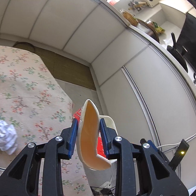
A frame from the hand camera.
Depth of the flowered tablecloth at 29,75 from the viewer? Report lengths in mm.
269
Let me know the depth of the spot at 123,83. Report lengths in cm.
73.4
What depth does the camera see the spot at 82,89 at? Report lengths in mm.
875
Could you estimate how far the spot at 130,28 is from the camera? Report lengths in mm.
725
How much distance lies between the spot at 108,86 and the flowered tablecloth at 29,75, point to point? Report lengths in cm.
68.1
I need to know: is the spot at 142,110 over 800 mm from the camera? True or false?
False
